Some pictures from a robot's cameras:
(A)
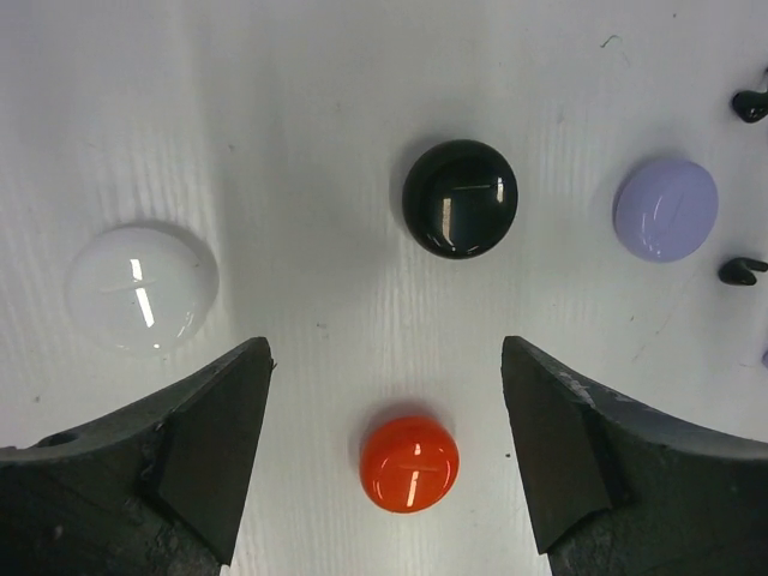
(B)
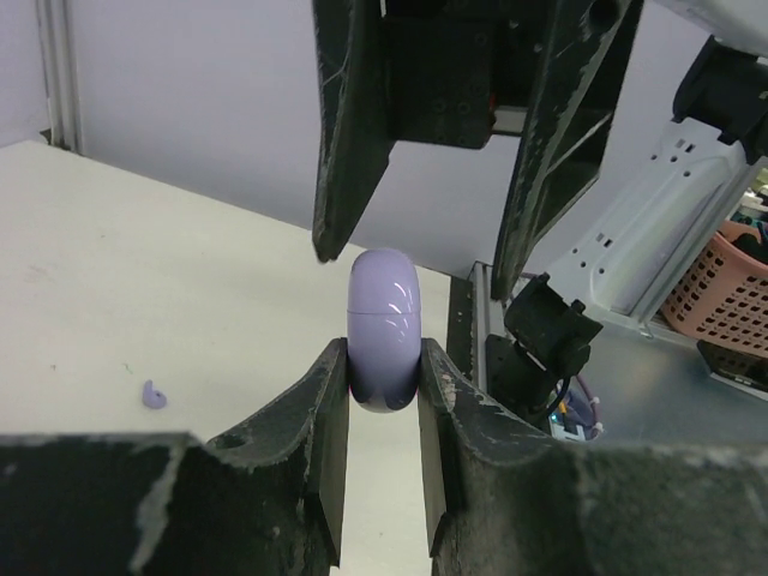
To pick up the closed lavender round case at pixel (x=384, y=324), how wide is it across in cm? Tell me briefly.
My estimate is 1.9 cm.

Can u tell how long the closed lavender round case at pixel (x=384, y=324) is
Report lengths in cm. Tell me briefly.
I make the closed lavender round case at pixel (x=384, y=324) about 4.4 cm.

